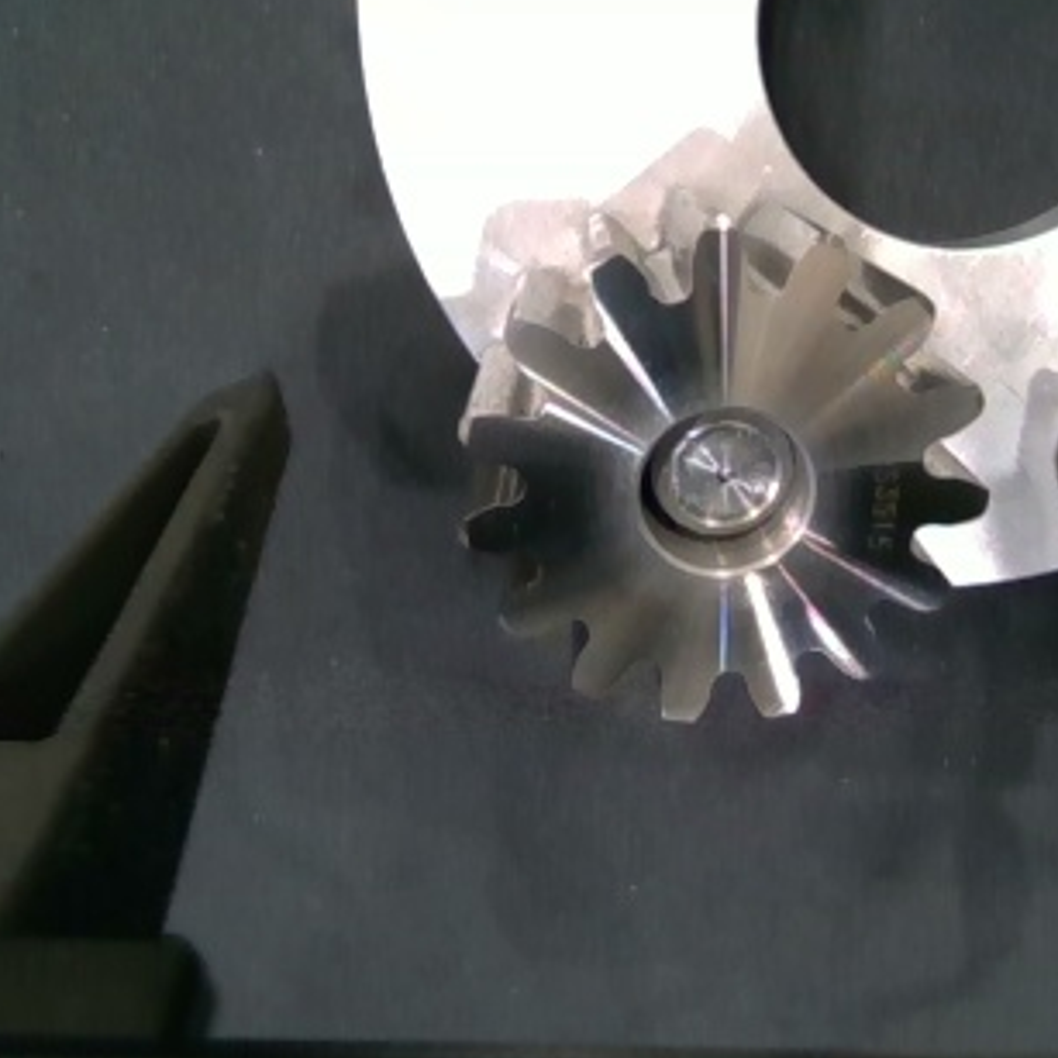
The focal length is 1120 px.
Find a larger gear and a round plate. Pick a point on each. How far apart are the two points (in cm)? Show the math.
Larger gear: pixel (725, 508), depth ≈ 11.0 cm
Round plate: pixel (511, 43), depth ≈ 12.6 cm
Difference in the image plane ≈ 5.6 cm
Depth difference = 12.6 - 11.0 = 1.6 cm
Total distance = √(difference in the image plane² + depth difference²) = √(5.6² + 1.6²) = 5.8 cm
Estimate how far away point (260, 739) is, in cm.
16.3
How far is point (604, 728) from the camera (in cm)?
16.5
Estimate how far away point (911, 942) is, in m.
0.179
